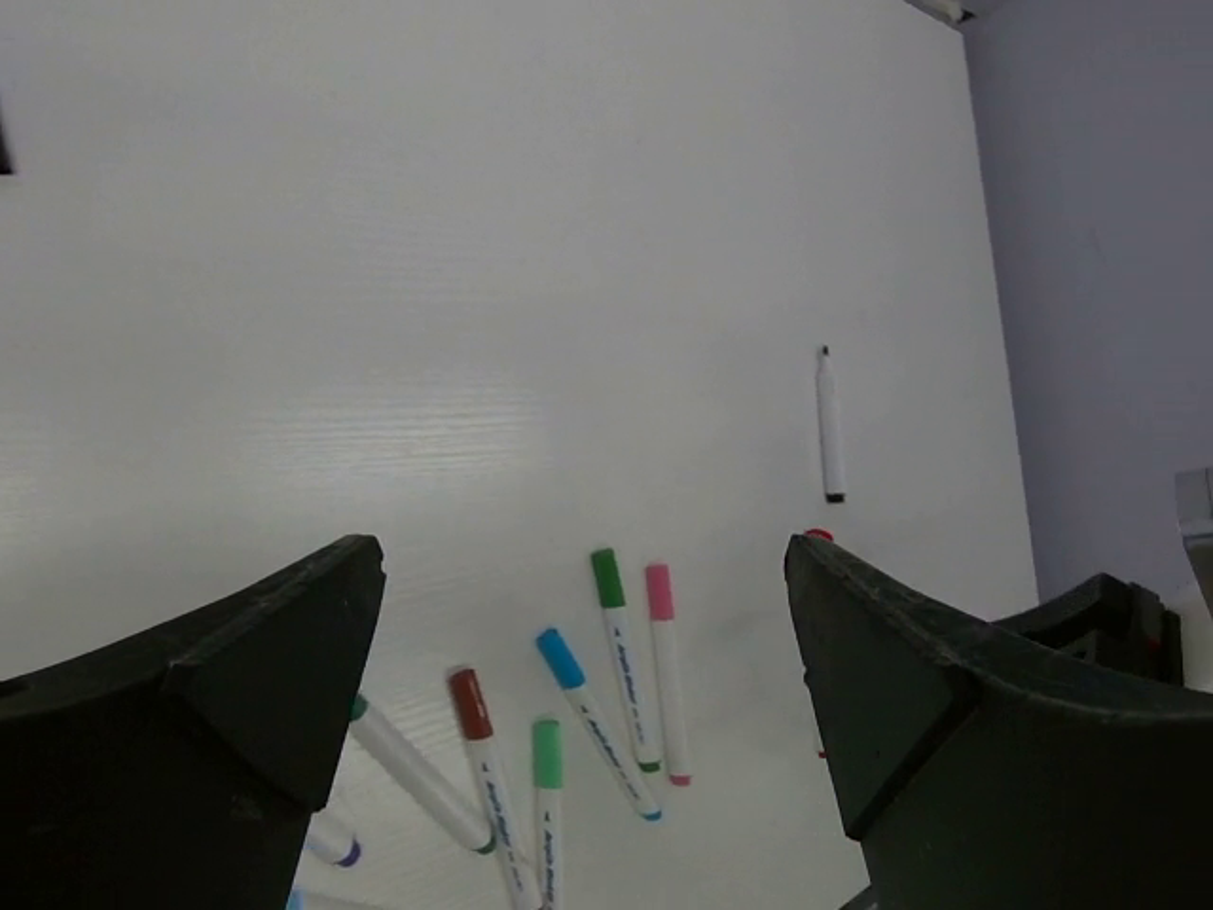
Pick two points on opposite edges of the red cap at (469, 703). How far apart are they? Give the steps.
True span ≈ 3.4 cm
Edges: (459, 669), (480, 740)
Apparent span = sqrt((480 - 459)^2 + (740 - 669)^2) = 74 px
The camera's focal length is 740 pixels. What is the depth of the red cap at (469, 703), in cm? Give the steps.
Depth = focal length * true span / apparent span = 740 * 3.4 / 74 = 34.0 cm
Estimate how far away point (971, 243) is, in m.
0.69
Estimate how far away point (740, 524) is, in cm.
46.3
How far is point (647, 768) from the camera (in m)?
0.40
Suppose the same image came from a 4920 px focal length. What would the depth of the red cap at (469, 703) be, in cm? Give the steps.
Depth = focal length * true span / apparent span = 4920 * 3.4 / 74 = 226.1 cm
